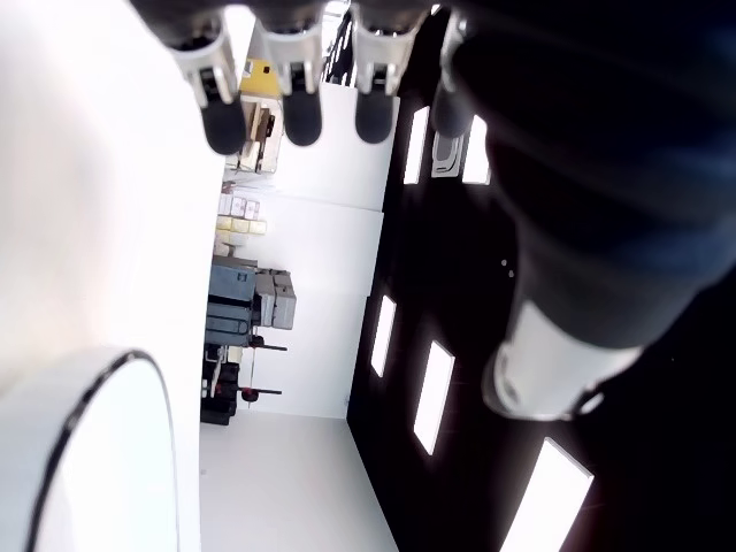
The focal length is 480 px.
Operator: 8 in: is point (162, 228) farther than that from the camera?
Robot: Yes.
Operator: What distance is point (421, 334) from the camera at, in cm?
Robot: That's 348.6 cm.
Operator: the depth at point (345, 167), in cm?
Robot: Roughly 417.0 cm.
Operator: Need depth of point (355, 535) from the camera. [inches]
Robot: The depth is 116.6 in.
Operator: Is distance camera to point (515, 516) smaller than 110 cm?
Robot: No.
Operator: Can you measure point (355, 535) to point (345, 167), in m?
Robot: Close to 3.018 m.
